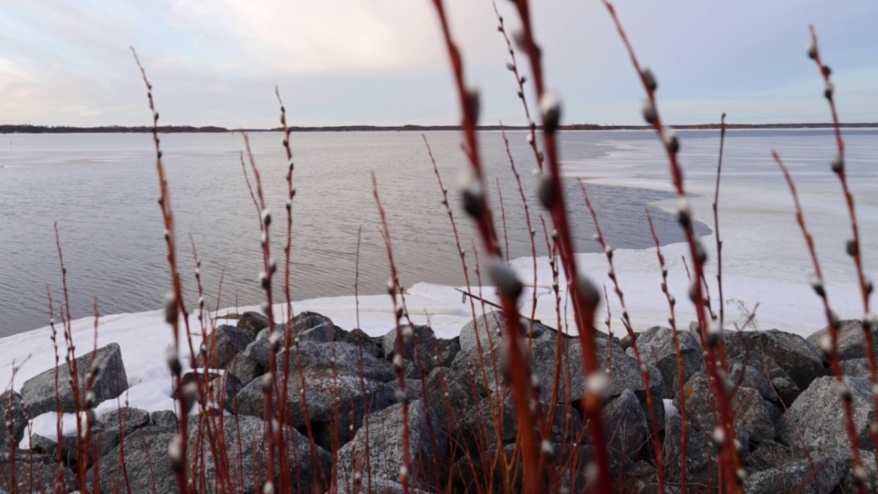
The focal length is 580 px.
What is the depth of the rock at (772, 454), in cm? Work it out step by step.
Edges: (745, 463), (792, 451)
True size: about 30.0 cm
Size in pixels = sqrt((792 - 745)^2 + (463 - 451)^2) = 49 px
Distance = focal length * true size / size in pixels = 580 * 30.0 / 49 = 355.1 cm
